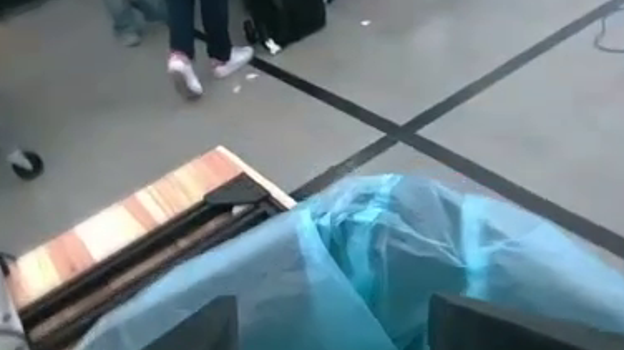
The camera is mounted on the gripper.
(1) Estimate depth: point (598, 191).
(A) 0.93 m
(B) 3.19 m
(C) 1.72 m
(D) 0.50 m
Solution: C
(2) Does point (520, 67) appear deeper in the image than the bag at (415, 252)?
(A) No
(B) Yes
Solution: B
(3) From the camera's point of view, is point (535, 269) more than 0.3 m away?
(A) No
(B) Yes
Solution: A
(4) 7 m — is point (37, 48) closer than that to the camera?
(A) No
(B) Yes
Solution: B
